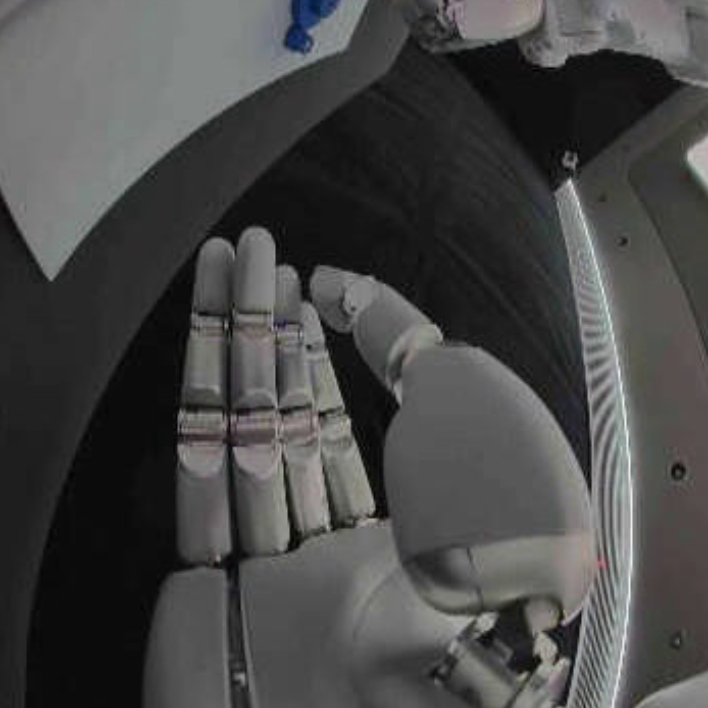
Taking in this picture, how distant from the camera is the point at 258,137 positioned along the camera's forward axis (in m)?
0.285

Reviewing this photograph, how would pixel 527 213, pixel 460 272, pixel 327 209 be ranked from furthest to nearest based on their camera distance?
pixel 527 213 → pixel 460 272 → pixel 327 209

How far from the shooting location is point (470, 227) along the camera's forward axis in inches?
46.56

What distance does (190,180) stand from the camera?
214 millimetres

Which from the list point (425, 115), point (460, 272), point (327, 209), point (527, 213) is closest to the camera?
point (327, 209)

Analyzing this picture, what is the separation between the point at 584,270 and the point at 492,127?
51.44 inches

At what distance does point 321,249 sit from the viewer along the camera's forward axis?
0.761m

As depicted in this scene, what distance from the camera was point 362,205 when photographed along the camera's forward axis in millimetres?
889

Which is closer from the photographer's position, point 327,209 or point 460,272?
point 327,209

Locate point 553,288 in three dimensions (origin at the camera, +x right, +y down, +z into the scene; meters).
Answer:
(1.336, -0.367, 1.528)

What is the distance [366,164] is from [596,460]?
1760 millimetres

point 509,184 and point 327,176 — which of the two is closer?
point 327,176

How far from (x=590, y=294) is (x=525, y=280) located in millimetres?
1046

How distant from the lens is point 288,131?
13.91 inches

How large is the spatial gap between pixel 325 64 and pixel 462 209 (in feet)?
3.585

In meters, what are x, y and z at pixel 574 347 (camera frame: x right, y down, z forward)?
(1.448, -0.044, 1.451)

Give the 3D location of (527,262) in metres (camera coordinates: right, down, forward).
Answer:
(1.029, -0.452, 1.410)

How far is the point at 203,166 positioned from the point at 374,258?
66.3cm

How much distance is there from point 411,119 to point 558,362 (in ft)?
4.408

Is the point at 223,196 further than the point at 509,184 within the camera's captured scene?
No

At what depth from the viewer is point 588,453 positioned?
1.197 meters

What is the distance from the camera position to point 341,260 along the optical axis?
0.781 metres

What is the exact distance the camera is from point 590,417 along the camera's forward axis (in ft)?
4.156
